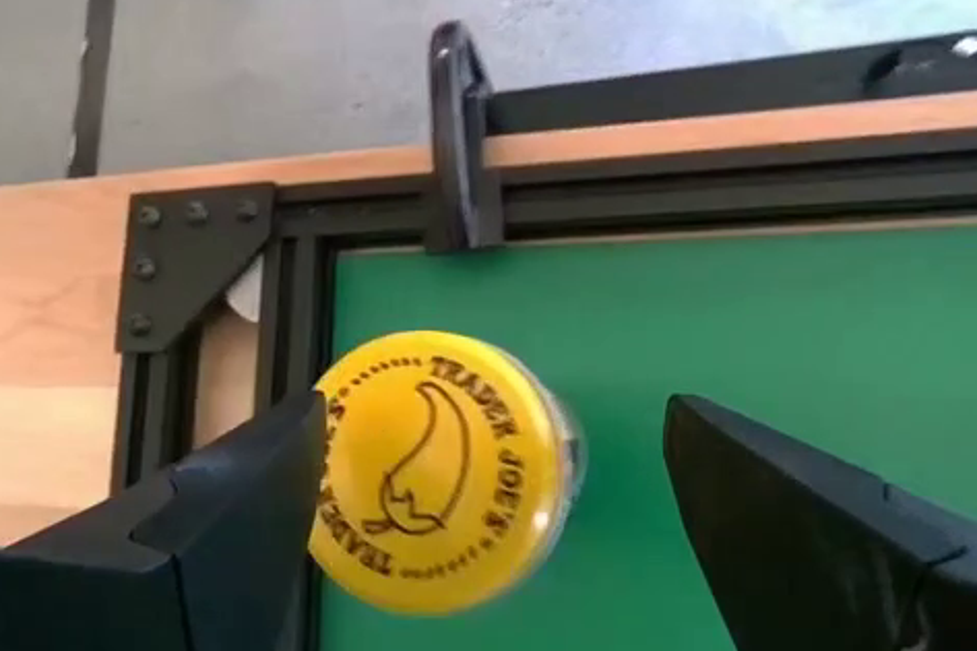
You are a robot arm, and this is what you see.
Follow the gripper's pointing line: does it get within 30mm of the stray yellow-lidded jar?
Yep.
